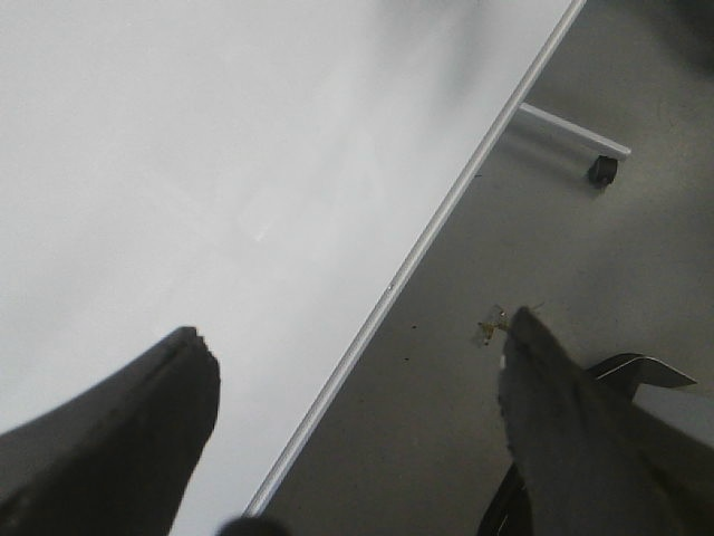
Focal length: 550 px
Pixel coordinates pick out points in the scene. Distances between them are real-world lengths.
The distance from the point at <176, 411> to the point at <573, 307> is 45.6 inches.
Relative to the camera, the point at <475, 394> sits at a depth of 43.5 inches.
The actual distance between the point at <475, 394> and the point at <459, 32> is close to 32.0 inches.
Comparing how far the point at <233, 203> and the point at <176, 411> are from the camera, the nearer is the point at <176, 411>.
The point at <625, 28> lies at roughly 54.0 inches from the camera.
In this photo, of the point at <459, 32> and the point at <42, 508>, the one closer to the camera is the point at <42, 508>.
